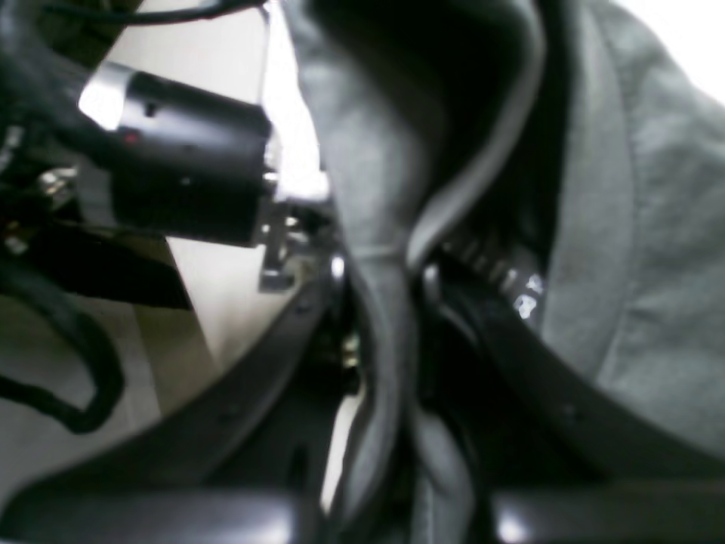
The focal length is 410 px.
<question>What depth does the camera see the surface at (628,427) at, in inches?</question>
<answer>About 2.0 inches</answer>
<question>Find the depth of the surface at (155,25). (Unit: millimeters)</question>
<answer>About 393 millimeters</answer>
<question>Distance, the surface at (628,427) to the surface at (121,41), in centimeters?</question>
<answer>About 52.5 centimeters</answer>
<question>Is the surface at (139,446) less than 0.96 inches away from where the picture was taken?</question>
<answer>No</answer>
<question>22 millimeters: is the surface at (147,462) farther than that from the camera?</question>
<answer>Yes</answer>
